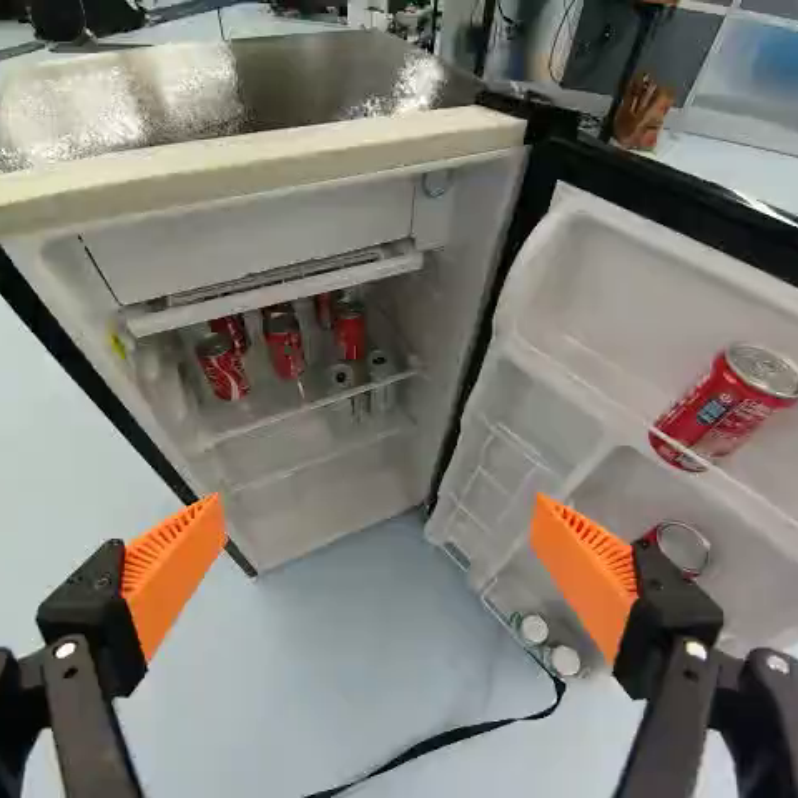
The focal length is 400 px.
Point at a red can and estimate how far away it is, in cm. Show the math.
Pixel: (730, 406)
Edges: (700, 383), (751, 433)
Apparent size = sqrt((751 - 700)^2 + (433 - 383)^2) = 71 px
Physical size: about 5.0 cm
Distance from the camera = focal length * physical size / apparent size = 400 * 5.0 / 71 = 28.2 cm
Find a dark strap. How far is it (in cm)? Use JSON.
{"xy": [458, 732], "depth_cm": 71.2}
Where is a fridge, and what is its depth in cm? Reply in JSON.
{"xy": [231, 157], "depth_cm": 28.3}
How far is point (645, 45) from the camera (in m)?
2.262
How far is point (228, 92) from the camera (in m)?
0.370
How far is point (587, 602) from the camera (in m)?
0.137
